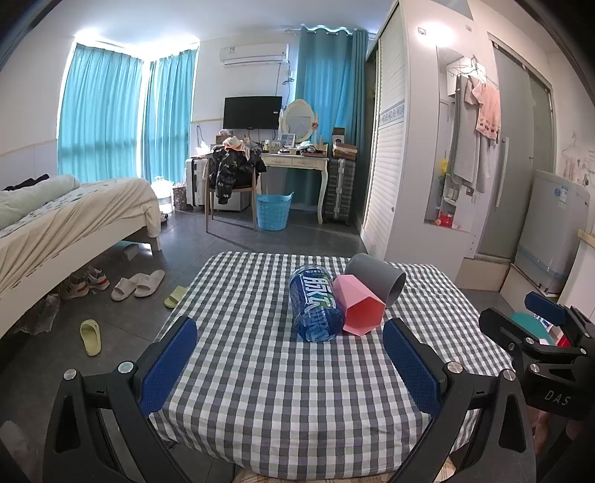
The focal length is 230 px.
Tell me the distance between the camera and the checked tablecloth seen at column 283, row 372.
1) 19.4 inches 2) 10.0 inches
2
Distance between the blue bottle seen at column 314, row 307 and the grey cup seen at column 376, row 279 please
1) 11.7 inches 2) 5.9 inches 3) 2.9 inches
2
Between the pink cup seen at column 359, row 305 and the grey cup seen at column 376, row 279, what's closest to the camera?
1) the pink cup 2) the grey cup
1
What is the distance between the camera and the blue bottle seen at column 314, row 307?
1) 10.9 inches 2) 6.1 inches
1
